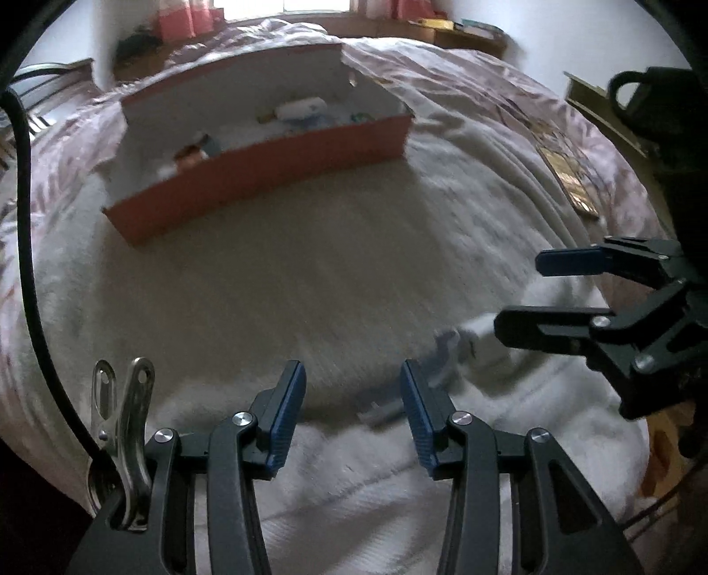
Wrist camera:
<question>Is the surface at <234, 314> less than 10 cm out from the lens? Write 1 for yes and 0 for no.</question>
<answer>0</answer>
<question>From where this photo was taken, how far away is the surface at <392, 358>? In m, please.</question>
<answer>Roughly 0.158 m from the viewpoint.</answer>
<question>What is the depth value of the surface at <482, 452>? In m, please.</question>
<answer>Roughly 0.061 m.</answer>
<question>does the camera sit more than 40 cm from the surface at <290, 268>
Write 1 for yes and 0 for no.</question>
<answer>0</answer>
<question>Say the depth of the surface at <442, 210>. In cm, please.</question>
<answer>The depth is 21.9 cm.</answer>
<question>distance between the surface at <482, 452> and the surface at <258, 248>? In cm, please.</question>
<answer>It comes to 17.8 cm.</answer>
